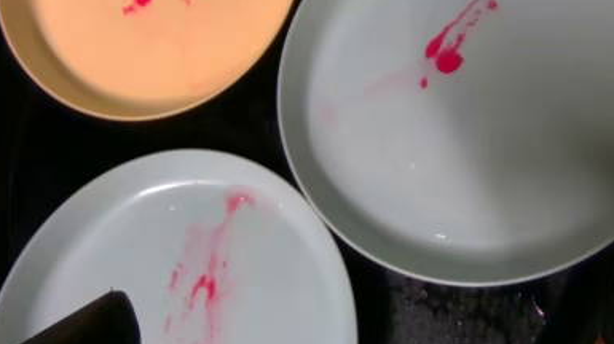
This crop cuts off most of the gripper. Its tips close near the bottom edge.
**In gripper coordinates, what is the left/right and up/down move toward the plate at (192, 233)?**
left: 8.7 centimetres, down: 8.5 centimetres

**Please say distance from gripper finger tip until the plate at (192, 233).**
19.3 centimetres

